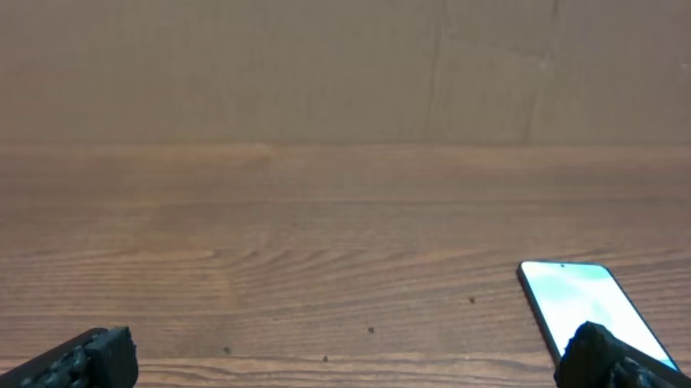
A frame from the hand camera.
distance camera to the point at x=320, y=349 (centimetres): 31
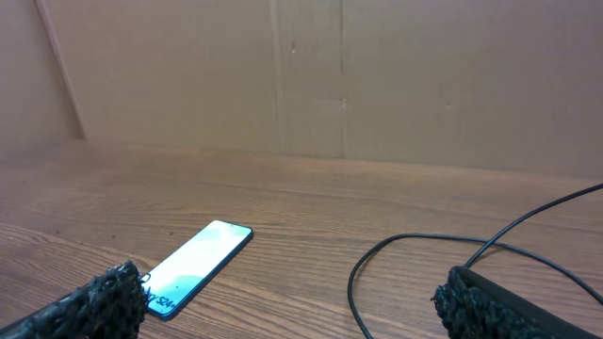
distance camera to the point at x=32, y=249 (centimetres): 44
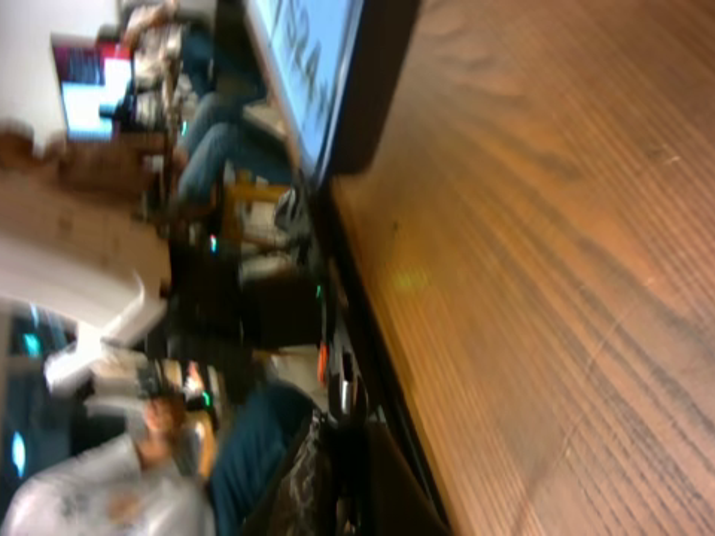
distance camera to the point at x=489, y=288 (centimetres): 25
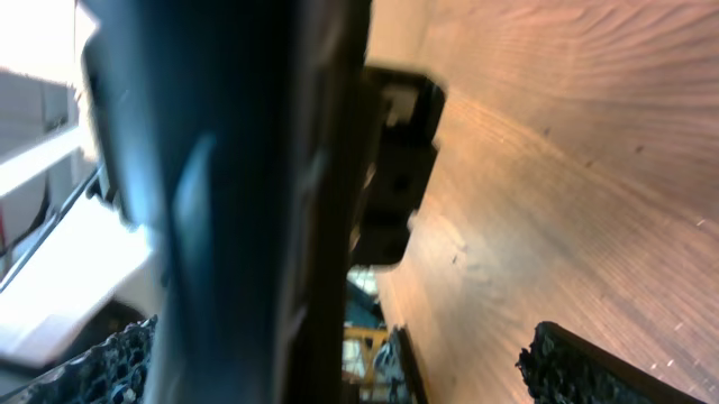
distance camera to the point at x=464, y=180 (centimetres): 50
